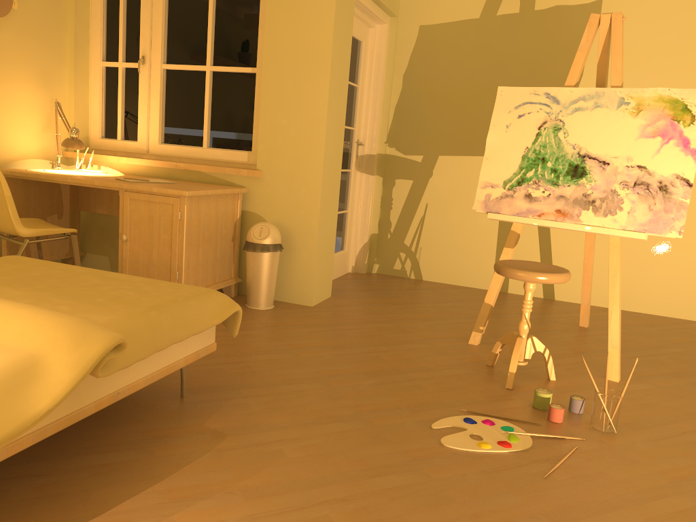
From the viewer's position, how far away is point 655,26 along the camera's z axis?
14.0ft

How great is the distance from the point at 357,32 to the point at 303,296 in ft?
6.81

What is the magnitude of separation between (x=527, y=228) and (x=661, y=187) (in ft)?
6.09

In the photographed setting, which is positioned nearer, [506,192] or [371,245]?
[506,192]

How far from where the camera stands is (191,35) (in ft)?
13.5

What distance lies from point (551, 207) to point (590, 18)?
1.02 meters

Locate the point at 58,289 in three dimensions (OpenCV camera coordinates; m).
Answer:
(-1.05, 0.10, 2.18)

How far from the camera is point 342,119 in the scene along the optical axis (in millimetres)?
3963

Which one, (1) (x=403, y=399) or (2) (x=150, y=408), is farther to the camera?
(1) (x=403, y=399)

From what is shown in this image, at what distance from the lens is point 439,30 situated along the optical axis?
4762 millimetres

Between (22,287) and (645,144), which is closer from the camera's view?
(22,287)

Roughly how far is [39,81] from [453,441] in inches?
143

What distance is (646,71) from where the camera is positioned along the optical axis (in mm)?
4326

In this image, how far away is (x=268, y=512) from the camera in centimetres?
167

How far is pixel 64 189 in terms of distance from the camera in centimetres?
419

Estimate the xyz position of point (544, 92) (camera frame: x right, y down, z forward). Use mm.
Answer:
(1063, -913, 3256)

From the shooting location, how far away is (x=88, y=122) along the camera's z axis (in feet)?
14.7

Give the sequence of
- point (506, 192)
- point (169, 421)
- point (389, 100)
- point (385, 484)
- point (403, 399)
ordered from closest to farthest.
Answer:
point (385, 484), point (169, 421), point (403, 399), point (506, 192), point (389, 100)

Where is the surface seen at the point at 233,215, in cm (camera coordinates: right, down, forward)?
(-74, -29, 387)

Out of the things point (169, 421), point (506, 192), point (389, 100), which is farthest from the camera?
point (389, 100)

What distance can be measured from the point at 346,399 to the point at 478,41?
3.31 meters

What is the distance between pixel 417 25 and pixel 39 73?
9.21ft

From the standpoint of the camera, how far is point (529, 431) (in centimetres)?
233
